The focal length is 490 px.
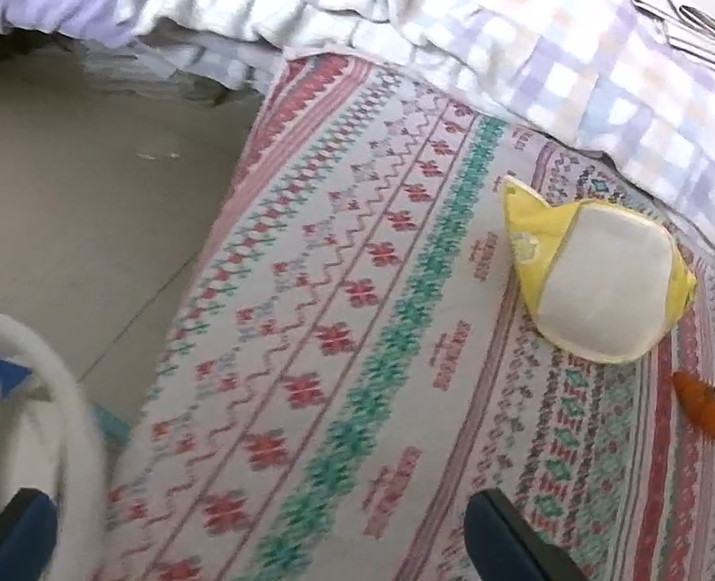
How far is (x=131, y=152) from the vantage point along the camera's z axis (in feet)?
2.256

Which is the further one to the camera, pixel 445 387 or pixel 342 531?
pixel 445 387

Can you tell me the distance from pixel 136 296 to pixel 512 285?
44.6cm

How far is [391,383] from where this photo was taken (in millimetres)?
197

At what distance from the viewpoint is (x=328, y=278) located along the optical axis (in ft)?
0.724

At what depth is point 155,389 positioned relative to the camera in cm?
17.1

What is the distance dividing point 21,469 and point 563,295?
254 millimetres

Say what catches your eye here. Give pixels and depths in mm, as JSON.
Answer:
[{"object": "patterned bed sheet", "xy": [359, 461], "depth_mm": 174}, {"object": "plaid quilt", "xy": [557, 40], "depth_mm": 287}, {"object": "white trash bin", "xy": [39, 381], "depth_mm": 164}]

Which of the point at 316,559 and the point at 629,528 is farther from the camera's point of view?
the point at 629,528

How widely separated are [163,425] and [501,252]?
195 millimetres

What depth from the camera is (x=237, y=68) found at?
0.451m

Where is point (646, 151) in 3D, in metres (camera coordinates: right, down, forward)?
(0.202, -0.100, 0.287)

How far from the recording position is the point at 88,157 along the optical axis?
662 millimetres

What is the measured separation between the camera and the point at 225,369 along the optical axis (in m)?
0.181

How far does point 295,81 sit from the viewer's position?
325 mm

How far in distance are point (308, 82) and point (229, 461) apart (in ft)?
0.855

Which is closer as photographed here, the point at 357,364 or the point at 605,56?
the point at 357,364

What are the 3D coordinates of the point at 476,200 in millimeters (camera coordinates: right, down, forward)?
(72, -54, 286)
